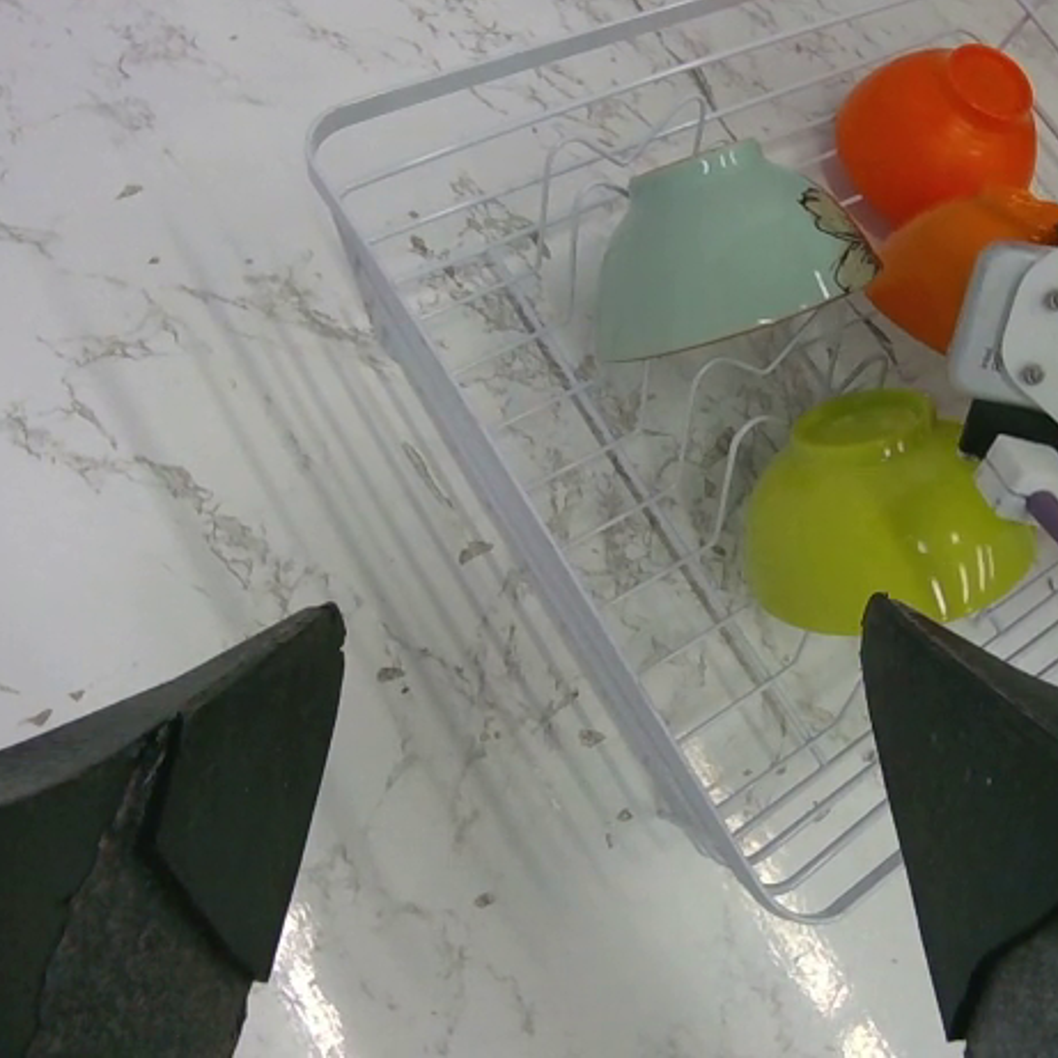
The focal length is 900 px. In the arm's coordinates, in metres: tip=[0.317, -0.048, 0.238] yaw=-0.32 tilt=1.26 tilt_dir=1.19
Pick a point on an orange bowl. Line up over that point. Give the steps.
Orange bowl: at (935, 127)
Where the gripper would land: (497, 763)
Error right in the image ≈ 0.199 m
Error up in the image ≈ 0.303 m
Image right, in the arm's axes = (cos(yaw), sin(yaw)) = (cos(-0.32), sin(-0.32)) = (0.949, -0.315)
Image up, in the arm's axes = (-sin(yaw), cos(yaw)) = (0.315, 0.949)
Move = error right * image right + error up * image up = 0.199 * (0.949, -0.315) + 0.303 * (0.315, 0.949) = (0.284, 0.225) m
Goal = tip + move = (0.317, -0.048) + (0.284, 0.225) = (0.601, 0.177) m
Distance to move = sqrt(0.284^2 + 0.225^2) = 0.362 m
Lined up before the move (within 0.02 m)? 0.362 >= 0.02, so no
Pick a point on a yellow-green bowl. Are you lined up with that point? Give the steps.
Yellow-green bowl: at (868, 506)
Where the gripper would land: (497, 763)
Error right in the image ≈ 0.117 m
Error up in the image ≈ 0.078 m
Image right, in the arm's axes = (cos(yaw), sin(yaw)) = (cos(-0.32), sin(-0.32)) = (0.949, -0.315)
Image up, in the arm's axes = (-sin(yaw), cos(yaw)) = (0.315, 0.949)
Move = error right * image right + error up * image up = 0.117 * (0.949, -0.315) + 0.078 * (0.315, 0.949) = (0.136, 0.037) m
Goal = tip + move = (0.317, -0.048) + (0.136, 0.037) = (0.453, -0.011) m
Distance to move = sqrt(0.136^2 + 0.037^2) = 0.141 m
Lined up (within 0.02 m)? 0.141 >= 0.02, so no
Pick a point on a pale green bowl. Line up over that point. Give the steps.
Pale green bowl: at (730, 244)
Where the gripper would land: (497, 763)
Error right in the image ≈ 0.068 m
Error up in the image ≈ 0.170 m
Image right, in the arm's axes = (cos(yaw), sin(yaw)) = (cos(-0.32), sin(-0.32)) = (0.949, -0.315)
Image up, in the arm's axes = (-sin(yaw), cos(yaw)) = (0.315, 0.949)
Move = error right * image right + error up * image up = 0.068 * (0.949, -0.315) + 0.170 * (0.315, 0.949) = (0.118, 0.140) m
Goal = tip + move = (0.317, -0.048) + (0.118, 0.140) = (0.435, 0.092) m
Distance to move = sqrt(0.118^2 + 0.140^2) = 0.183 m
Lined up before the move (within 0.02 m)? 0.183 >= 0.02, so no
